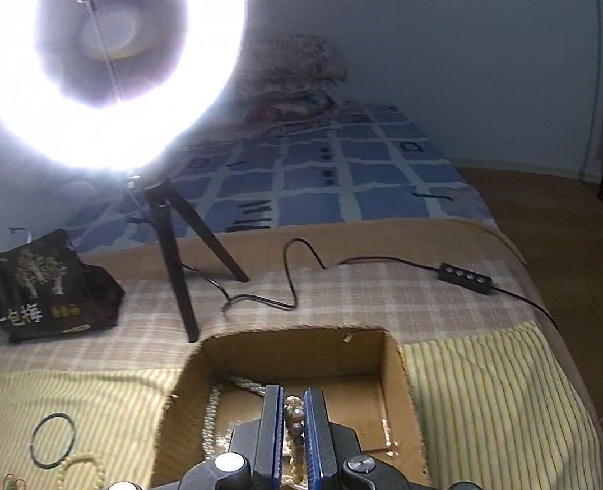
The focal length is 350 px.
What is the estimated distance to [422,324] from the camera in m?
0.348

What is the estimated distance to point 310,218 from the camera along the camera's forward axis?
589 millimetres

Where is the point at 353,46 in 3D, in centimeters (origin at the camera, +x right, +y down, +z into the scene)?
(22.5, -86.7, 130.1)

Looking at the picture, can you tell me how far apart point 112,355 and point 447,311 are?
39.6 centimetres

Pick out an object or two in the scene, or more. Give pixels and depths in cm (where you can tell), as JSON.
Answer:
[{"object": "tripod", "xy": [172, 263], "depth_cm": 35.9}, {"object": "pearl necklace", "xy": [293, 423]}]

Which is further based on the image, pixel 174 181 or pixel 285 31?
pixel 285 31

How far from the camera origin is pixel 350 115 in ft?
4.011

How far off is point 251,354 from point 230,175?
24.14 inches

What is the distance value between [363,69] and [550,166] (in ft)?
3.685

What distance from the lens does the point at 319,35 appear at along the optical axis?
4.192 feet

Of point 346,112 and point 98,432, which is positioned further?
point 346,112

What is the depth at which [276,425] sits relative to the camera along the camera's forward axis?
3.67 inches

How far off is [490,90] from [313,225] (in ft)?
4.593

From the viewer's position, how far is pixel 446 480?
20.3cm

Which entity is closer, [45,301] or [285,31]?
[45,301]

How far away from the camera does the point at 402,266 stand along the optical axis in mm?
433

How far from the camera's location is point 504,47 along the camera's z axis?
1216mm

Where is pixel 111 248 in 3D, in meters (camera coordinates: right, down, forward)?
(-0.368, -0.006, 0.600)
